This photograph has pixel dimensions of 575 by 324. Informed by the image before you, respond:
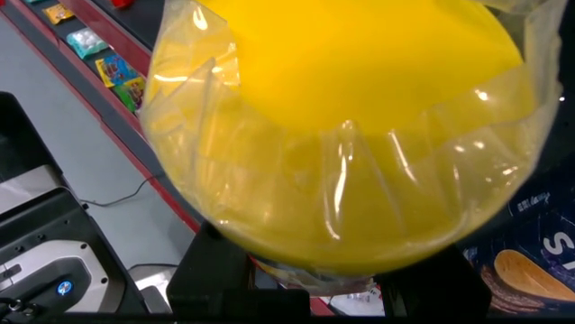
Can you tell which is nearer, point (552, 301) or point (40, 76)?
point (552, 301)

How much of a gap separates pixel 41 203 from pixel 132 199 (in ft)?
3.008

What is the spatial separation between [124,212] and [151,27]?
1021 mm

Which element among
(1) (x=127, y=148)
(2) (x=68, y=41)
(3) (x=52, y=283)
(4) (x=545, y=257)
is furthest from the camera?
(1) (x=127, y=148)

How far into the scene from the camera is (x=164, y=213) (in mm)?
1241

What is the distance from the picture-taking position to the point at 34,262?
37.5cm

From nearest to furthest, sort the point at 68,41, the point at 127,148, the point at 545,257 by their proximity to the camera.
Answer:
the point at 545,257
the point at 68,41
the point at 127,148

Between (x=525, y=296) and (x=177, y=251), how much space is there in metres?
1.178

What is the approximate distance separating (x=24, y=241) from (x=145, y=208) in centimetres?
90.3

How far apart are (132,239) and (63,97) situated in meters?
0.832

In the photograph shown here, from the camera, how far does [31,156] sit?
1.494ft

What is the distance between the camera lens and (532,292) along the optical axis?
0.631ft

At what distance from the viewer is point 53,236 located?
0.399 metres

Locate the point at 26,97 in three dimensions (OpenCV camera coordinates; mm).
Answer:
(-1274, -318, 1453)

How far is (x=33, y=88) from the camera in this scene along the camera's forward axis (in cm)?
147.2

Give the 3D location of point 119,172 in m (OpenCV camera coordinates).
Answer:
(-0.735, 0.048, 1.300)

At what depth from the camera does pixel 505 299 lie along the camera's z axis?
21.3 centimetres

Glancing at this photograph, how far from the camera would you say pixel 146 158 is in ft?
4.083

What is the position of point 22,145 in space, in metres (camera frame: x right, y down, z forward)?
(-0.412, -0.025, 0.461)

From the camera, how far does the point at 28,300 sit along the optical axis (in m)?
0.361

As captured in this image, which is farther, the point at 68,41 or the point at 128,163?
the point at 128,163

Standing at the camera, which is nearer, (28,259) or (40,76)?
(28,259)

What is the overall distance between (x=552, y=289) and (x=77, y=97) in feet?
5.819
